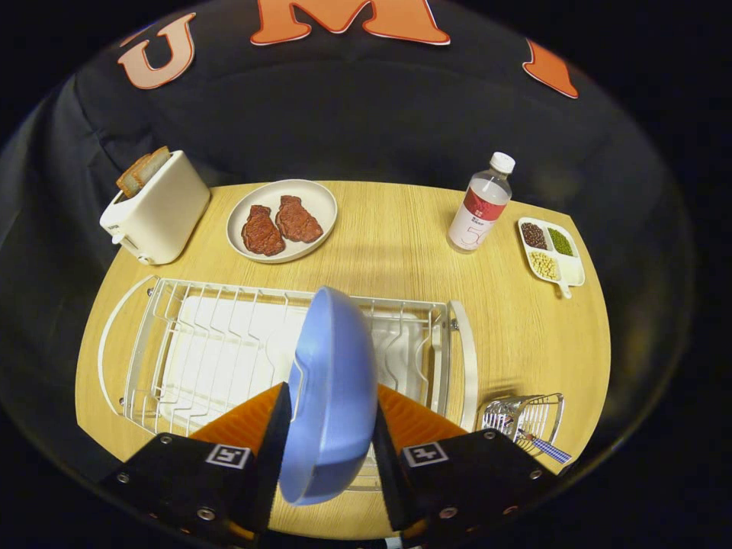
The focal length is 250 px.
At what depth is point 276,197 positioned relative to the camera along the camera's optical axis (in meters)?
0.424

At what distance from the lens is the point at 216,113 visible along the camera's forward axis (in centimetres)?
37.1

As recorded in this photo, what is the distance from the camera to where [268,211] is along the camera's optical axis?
1.319ft

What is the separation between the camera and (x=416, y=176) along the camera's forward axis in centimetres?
51.9

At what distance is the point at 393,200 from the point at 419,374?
33.3 cm

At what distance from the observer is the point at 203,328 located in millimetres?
284

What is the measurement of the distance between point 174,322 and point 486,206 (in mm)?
473

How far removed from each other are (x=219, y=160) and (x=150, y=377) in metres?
0.594

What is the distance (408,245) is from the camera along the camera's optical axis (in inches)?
15.12

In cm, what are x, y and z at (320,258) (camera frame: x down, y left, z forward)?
(-2.7, 6.6, 36.3)

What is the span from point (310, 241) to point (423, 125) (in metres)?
0.347

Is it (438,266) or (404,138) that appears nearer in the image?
(438,266)

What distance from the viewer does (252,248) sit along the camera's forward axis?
1.151 ft

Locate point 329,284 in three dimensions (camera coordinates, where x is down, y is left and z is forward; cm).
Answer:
(1.5, 5.0, 33.9)

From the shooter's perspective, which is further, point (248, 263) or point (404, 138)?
point (404, 138)

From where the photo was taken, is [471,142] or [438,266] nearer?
[438,266]

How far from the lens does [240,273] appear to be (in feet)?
1.126
